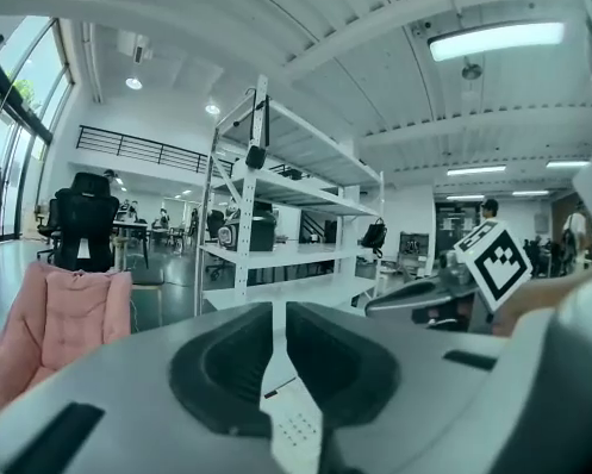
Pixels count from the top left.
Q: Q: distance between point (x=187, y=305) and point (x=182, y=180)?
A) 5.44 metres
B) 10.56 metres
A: A
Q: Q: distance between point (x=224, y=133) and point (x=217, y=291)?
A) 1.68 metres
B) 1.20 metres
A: B
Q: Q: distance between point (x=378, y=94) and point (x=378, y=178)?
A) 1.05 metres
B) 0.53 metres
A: A
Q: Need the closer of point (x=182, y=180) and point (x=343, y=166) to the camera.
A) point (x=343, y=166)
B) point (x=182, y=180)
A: A
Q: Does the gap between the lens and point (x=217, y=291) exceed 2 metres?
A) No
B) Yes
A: A
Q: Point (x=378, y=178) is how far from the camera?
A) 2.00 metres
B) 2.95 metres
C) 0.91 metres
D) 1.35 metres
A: A
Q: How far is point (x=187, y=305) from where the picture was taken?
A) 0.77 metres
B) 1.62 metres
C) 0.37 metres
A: B
